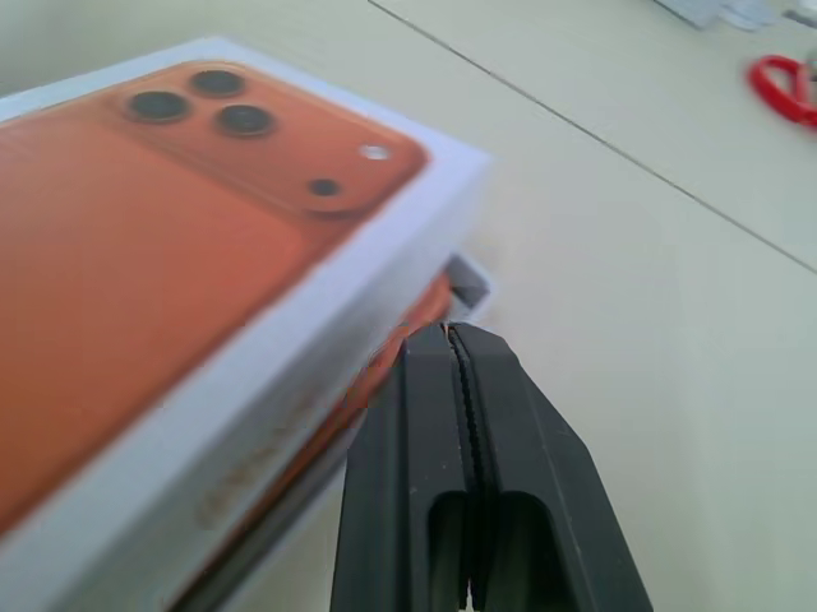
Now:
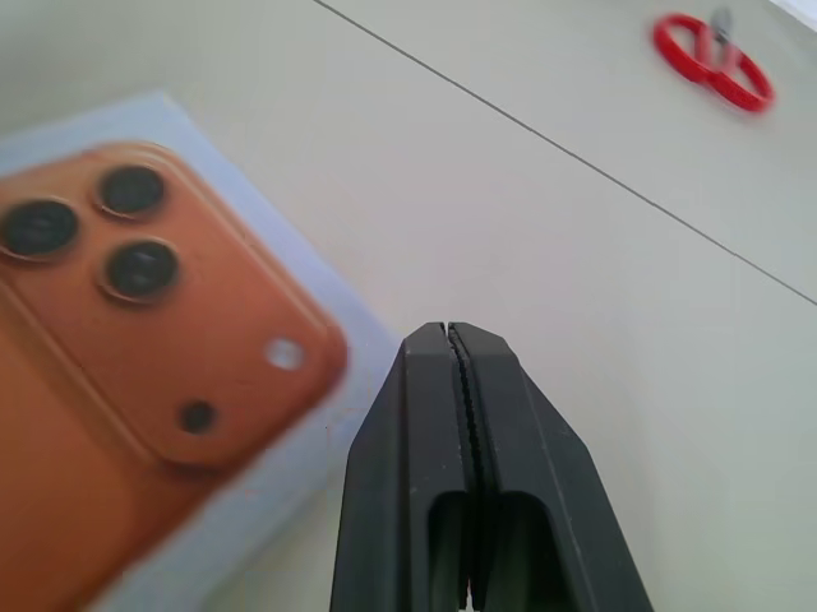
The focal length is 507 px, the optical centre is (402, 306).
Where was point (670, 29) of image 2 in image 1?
[768, 71]
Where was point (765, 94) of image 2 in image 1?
out of view
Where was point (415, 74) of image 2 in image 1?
[531, 111]
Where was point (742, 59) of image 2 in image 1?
out of view
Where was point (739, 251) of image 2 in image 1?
out of view
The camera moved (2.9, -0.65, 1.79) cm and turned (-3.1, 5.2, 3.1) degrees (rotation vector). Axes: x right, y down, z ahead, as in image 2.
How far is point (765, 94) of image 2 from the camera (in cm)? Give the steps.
Match in image 1: out of view, so can't triangulate
Estimated depth ≈ 34.4 cm
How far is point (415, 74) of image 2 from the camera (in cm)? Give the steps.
Match in image 1: (531, 111)
Lens distortion: small
With the camera's turn undone = (531, 111) rotated by (3.1, -5.2, -3.1) degrees = (474, 77)
Parallax in x = 474 - 415 = 59 px
Pixels from centre = 474 - 402 = 72 px
Depth = (focal length × move right - pixels from centre × move ahead) / parallax = (507 × 2.9 - 72 × 1.79) / 59 = (1470.3 - 128.88) / 59 = 1341.42 / 59 = 22.7 cm
